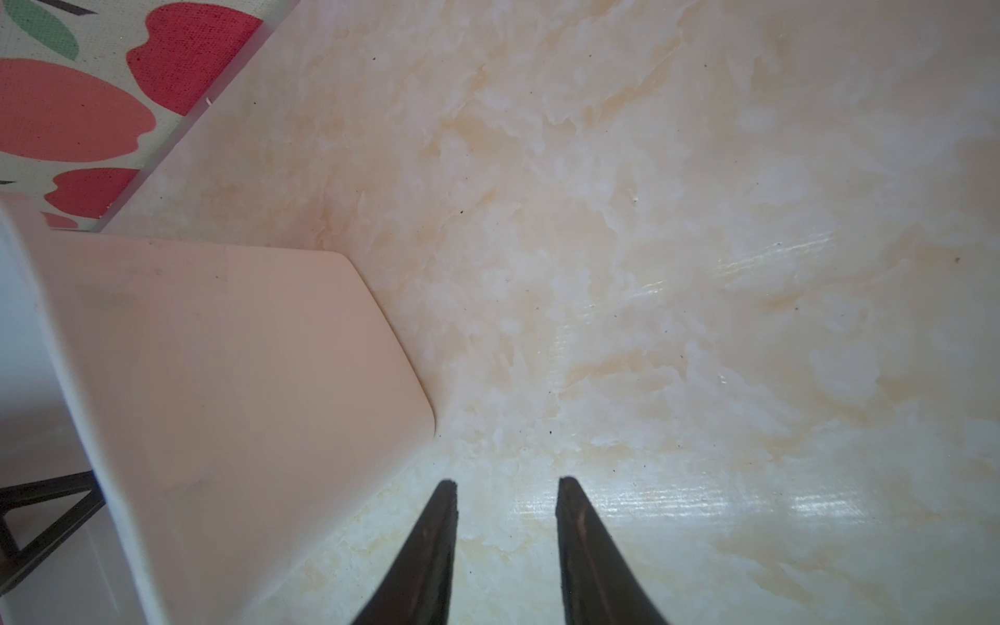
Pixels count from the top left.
**How much approach distance remains between the fingertips and the bin near column 244, row 379? A rough figure will do.**
84 millimeters

**Which way should I jog the tool to line it up with the bin near column 244, row 379, left or right?**
left

